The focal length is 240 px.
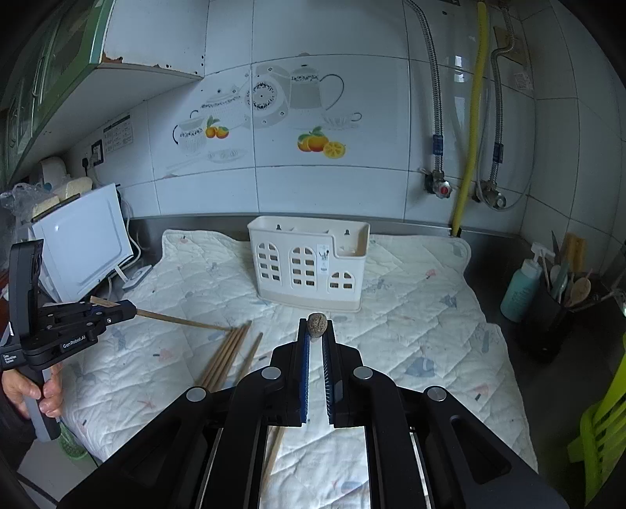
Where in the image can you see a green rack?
(603, 423)

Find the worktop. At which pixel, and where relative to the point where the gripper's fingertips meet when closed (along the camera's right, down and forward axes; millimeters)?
(497, 235), offset (431, -109, 307)

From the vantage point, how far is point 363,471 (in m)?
0.179

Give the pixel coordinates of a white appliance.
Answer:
[86, 242]

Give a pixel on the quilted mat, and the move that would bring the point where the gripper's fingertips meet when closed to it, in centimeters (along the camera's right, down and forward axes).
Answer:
[411, 333], offset (15.9, 7.1, 22.6)

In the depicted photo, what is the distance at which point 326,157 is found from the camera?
18.25 inches

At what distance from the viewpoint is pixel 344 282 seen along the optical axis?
0.386m

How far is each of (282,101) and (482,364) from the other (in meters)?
0.602

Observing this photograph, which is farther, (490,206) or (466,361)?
(490,206)

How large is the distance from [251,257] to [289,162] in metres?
0.239

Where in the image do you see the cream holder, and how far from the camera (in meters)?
(309, 266), 0.382 meters

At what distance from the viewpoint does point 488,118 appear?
12.38 inches

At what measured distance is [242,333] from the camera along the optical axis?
0.363 meters

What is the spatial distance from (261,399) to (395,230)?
0.478 meters

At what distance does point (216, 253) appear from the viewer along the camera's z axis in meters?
0.576

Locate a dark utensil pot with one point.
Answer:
[548,321]

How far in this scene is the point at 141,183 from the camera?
563mm

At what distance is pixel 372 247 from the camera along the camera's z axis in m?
0.500

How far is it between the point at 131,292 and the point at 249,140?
44.9cm

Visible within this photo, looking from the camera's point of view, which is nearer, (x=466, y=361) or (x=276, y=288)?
(x=466, y=361)

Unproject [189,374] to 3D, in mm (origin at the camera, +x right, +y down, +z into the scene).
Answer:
(-175, 155, 288)

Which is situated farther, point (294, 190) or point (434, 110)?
point (294, 190)

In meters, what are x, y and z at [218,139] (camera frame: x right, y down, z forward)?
(-0.216, -0.295, 0.474)
